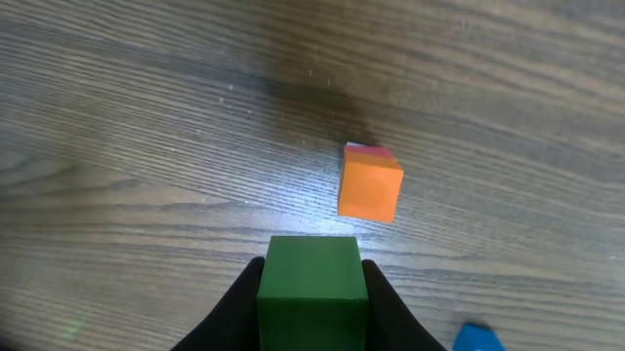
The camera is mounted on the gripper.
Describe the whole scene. A black gripper is at the bottom of the view with a green block between its fingers, above a surface with brown and grey wood grain. An orange block with a pinkish side rests on the surface ahead, and part of a blue object shows near the bottom right. Light reflects off the middle of the surface.
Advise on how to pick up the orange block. Grip it gently by two opposite sides and lift it straight up.
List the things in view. Green block, orange block, part of a blue object, black gripper fingers, wooden surface.
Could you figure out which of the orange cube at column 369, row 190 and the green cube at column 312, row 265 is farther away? The orange cube
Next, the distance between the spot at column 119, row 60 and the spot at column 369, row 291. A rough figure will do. 23 cm
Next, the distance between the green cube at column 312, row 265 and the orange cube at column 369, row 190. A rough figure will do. 8 cm
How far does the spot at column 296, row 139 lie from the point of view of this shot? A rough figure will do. 22 cm
